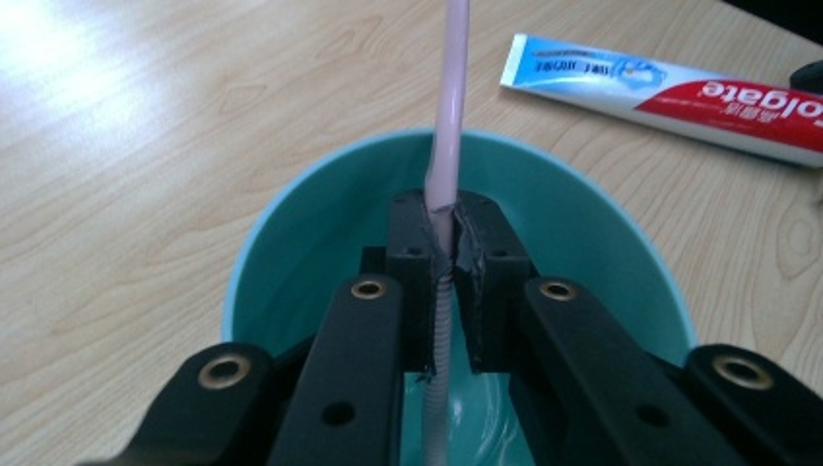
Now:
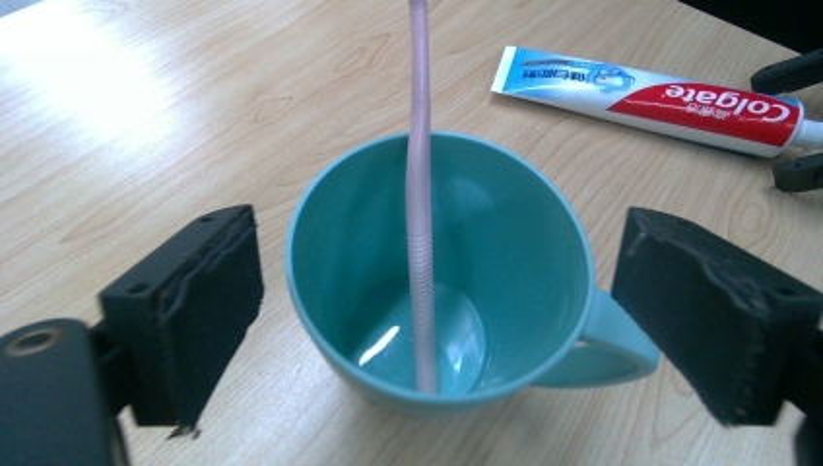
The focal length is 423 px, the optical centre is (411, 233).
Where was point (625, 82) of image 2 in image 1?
[656, 77]
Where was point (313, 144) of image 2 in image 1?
[290, 142]
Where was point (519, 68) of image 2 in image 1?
[531, 59]
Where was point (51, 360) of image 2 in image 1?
on the gripper
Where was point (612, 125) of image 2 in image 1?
[637, 127]
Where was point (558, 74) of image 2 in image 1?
[577, 67]
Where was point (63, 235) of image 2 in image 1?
out of view
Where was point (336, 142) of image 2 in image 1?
[318, 141]
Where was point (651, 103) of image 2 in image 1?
[685, 102]
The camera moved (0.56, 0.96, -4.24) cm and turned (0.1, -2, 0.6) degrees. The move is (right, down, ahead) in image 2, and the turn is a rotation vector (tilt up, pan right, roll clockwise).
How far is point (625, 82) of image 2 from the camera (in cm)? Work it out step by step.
Match in image 1: (656, 77)
Lens distortion: small
Without the rotation = (656, 77) rotated by (-0.1, 2, -0.6) degrees = (674, 72)
Disparity in x = 674 - 625 = 49 px
Pixels from centre = 674 - 411 = 263 px
Depth = (focal length × move right - pixels from centre × move ahead) / disparity = (423 × 0.56 - 263 × (-4.24)) / 49 = (236.88 - (-1115.12)) / 49 = 1352 / 49 = 27.6 cm
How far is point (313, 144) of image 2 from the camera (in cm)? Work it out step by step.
Match in image 1: (290, 142)
Lens distortion: small
Without the rotation = (290, 142) rotated by (-0.1, 2, -0.6) degrees = (305, 145)
Disparity in x = 305 - 313 = -8 px, too small to triangulate
Depth ≈ 26.7 cm
